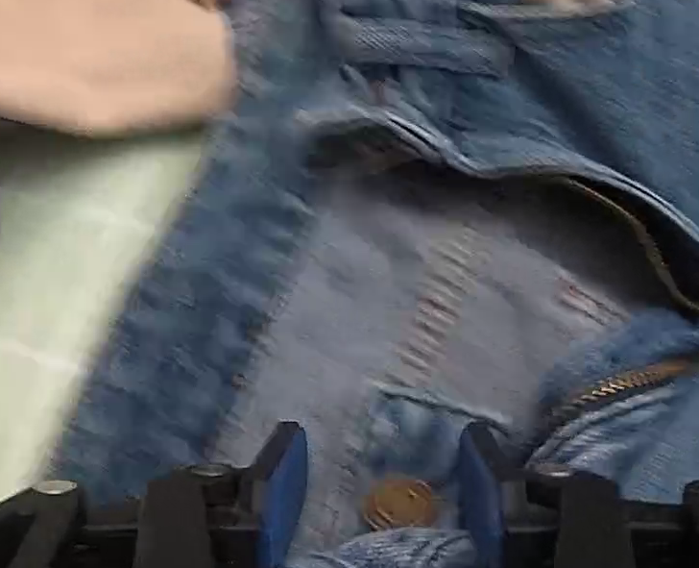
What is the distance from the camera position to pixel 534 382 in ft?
0.550

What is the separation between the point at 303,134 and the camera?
189 mm

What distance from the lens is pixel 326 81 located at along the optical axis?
198 millimetres

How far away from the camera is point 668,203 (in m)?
0.183

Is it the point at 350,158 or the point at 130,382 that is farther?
the point at 350,158

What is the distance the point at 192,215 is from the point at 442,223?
66 mm

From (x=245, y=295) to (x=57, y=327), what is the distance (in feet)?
0.171

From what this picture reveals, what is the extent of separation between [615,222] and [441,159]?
5.1cm

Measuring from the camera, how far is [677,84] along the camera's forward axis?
0.208m

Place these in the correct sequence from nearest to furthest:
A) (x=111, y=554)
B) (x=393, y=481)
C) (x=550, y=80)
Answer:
(x=111, y=554) → (x=393, y=481) → (x=550, y=80)

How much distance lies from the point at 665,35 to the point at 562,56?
0.048 meters

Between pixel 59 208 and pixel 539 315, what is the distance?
13.7cm

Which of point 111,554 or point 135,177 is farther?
point 135,177

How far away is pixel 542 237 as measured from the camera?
0.607ft

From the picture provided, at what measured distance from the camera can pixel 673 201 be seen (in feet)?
0.608

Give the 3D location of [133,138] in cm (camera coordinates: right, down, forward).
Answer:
(-6.6, -4.4, 21.1)

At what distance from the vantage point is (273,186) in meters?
0.188

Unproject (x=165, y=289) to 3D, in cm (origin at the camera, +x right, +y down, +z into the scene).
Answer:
(-4.6, 0.2, 17.4)

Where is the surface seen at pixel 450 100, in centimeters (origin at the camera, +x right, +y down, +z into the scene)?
(2.8, -5.2, 19.7)

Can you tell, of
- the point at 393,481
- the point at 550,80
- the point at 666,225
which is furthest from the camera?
the point at 550,80

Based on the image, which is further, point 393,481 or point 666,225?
point 666,225

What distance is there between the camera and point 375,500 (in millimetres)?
147

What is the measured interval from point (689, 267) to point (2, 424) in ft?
0.597
